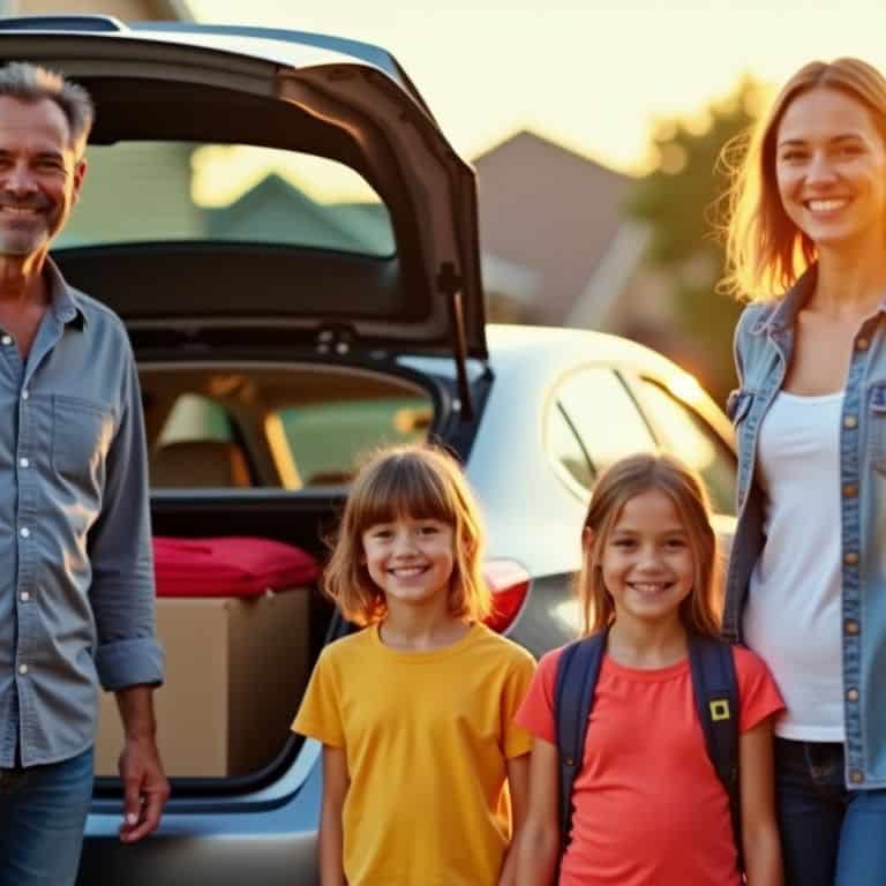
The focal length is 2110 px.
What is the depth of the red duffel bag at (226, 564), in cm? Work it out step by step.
Edges: (154, 568), (320, 569)
Real span ~ 35.6 cm
Span in the image = sqrt((320 - 154)**2 + (569 - 568)**2) = 166 px
Depth = focal length * real span / span in the image = 2110 * 35.6 / 166 = 452.5 cm
